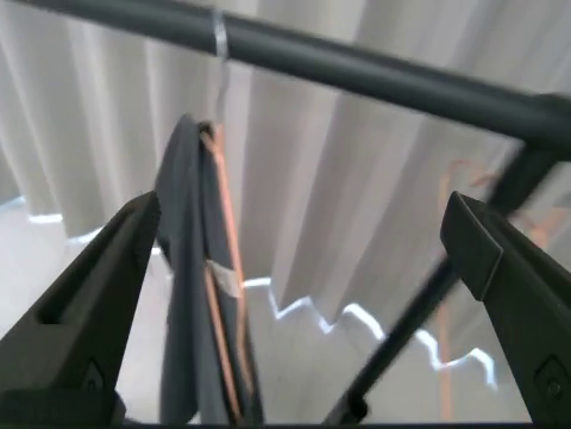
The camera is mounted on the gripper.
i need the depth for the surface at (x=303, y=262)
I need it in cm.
118.9 cm.

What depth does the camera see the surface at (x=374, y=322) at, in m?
1.341 m.

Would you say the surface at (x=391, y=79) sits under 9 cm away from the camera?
No.

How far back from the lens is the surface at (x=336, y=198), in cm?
101.0 cm.

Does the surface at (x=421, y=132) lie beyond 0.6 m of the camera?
Yes.

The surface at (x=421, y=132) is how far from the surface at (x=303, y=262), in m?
0.541 m.

